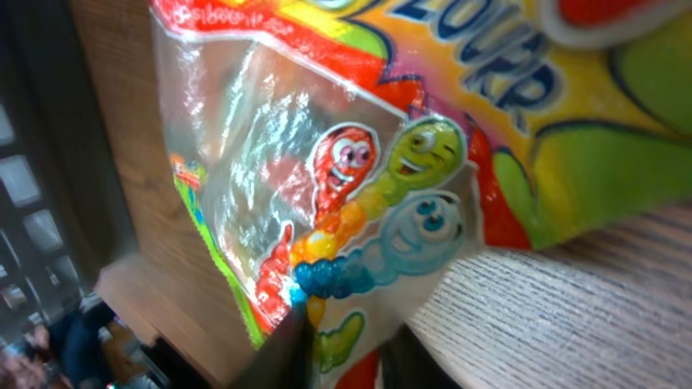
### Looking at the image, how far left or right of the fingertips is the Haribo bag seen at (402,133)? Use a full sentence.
Seen from the wrist camera, the Haribo bag seen at (402,133) is offset from the fingertips by 13 mm right.

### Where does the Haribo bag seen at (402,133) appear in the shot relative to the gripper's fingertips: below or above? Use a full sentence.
The Haribo bag seen at (402,133) appears above the gripper's fingertips in the shot.

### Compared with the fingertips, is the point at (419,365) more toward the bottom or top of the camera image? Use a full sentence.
The point at (419,365) is closer to the bottom edge than the fingertips.

